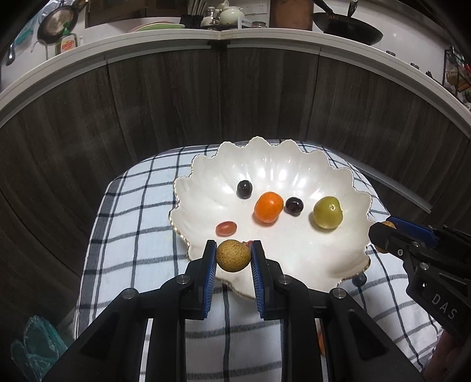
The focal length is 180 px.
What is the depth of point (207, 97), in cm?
62.7
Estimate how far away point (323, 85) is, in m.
0.426
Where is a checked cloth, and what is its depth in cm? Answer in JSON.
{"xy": [134, 248], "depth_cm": 23.2}
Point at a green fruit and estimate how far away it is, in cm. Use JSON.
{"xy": [327, 215], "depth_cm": 22.8}
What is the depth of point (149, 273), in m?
0.208
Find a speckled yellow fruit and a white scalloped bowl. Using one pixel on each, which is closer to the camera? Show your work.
Speckled yellow fruit: pixel (232, 254), depth: about 10.1 cm
White scalloped bowl: pixel (321, 259), depth: about 21.5 cm
Comparison: 10.1 < 21.5
Closer: speckled yellow fruit
